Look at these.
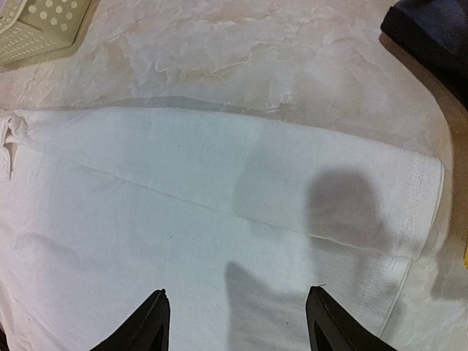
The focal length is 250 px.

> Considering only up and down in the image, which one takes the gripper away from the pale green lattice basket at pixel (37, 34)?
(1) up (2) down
(2) down
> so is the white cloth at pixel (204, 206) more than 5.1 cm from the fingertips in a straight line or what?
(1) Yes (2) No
(1) Yes
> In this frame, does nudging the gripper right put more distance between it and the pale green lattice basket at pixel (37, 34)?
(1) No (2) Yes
(2) Yes
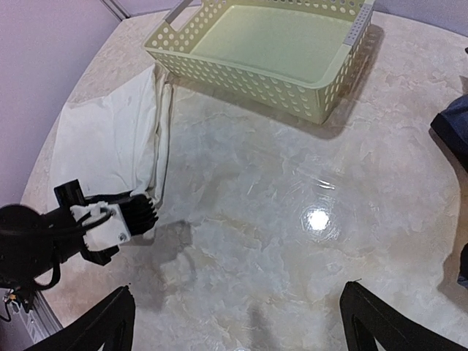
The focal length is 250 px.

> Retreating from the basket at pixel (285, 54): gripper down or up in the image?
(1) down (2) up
(1) down
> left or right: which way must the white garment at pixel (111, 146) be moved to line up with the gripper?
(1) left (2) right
(2) right
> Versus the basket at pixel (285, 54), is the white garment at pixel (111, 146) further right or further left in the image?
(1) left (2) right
(1) left
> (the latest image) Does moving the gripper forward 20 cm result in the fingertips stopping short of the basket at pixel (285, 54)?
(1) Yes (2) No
(1) Yes
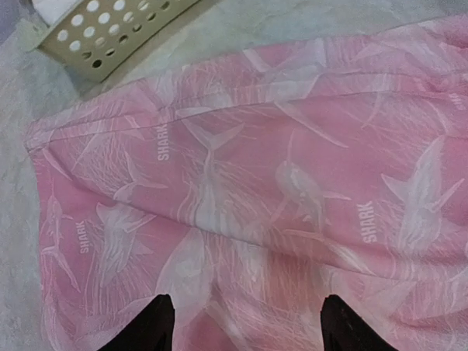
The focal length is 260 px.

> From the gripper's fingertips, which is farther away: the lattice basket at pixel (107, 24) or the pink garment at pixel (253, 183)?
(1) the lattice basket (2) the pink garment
(1) the lattice basket
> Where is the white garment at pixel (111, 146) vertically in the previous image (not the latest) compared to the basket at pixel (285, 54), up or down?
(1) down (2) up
(1) down
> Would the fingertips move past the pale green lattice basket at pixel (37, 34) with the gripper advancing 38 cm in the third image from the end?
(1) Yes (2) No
(1) Yes
